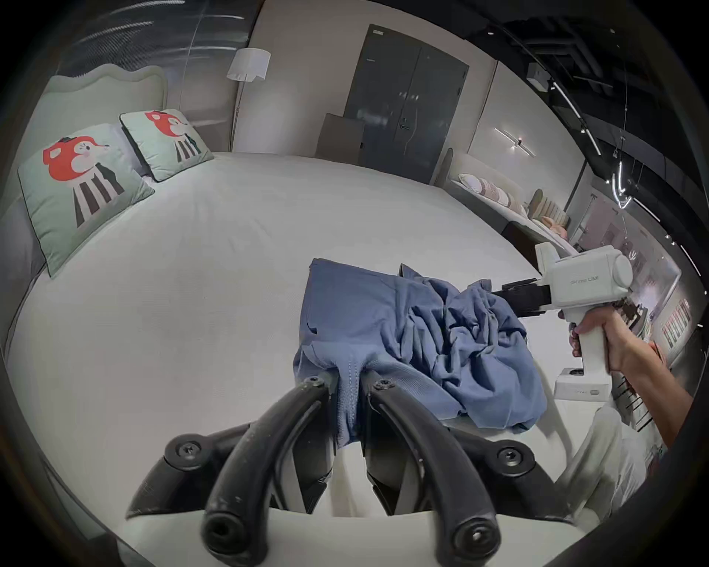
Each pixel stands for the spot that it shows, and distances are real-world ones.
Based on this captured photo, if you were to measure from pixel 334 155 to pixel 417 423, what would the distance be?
1948 mm

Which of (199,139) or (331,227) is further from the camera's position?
(199,139)

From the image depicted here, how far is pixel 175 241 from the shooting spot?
10.97 inches

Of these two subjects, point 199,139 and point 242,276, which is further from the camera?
point 199,139

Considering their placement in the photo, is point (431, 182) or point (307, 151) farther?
point (431, 182)

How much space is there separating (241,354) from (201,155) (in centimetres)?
100.9

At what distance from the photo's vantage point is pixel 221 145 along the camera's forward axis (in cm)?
165.9

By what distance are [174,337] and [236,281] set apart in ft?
0.370

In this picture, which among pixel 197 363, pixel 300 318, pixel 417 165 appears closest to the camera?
pixel 197 363

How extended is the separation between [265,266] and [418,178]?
308.2 centimetres

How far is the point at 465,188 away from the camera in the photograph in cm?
230.7

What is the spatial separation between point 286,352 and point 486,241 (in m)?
0.759

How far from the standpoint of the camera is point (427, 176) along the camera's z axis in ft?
8.984

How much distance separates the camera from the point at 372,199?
25.61 inches

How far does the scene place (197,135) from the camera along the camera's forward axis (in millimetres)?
643

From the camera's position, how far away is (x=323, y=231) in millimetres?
408

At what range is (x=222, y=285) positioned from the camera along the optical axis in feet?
0.794

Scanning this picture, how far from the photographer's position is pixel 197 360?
16.2 cm

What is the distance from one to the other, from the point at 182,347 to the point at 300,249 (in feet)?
0.768

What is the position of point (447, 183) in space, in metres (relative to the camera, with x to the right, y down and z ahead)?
(1.300, -1.404, 2.560)

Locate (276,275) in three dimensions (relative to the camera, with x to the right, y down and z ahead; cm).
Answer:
(-11.1, -1.0, 28.2)

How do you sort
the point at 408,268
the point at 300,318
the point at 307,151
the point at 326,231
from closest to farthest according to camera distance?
the point at 300,318 → the point at 408,268 → the point at 326,231 → the point at 307,151

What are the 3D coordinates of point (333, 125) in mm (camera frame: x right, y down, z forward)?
(-188, -1377, 1494)
